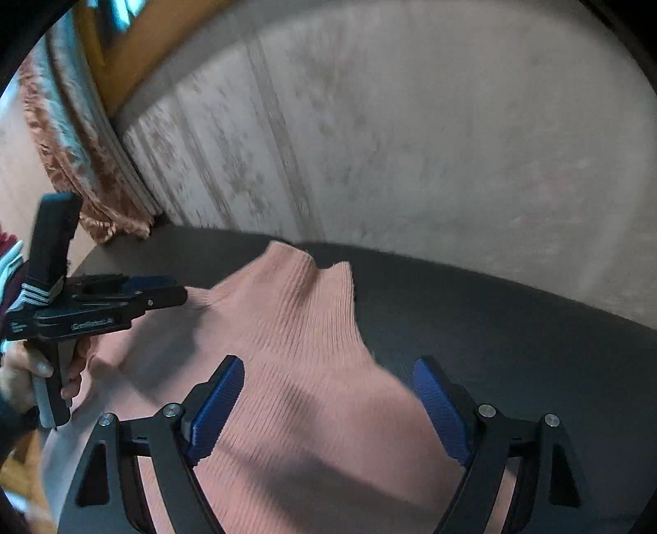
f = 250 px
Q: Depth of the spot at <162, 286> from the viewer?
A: I'd say 19.4 centimeters.
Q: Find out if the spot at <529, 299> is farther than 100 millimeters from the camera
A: yes
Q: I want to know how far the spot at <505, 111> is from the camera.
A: It's about 10.9 centimeters away.
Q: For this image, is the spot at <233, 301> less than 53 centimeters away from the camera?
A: yes
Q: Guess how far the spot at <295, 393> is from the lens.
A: About 15.5 centimeters from the camera.
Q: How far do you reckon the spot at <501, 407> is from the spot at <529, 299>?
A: The distance is about 10.5 centimeters.
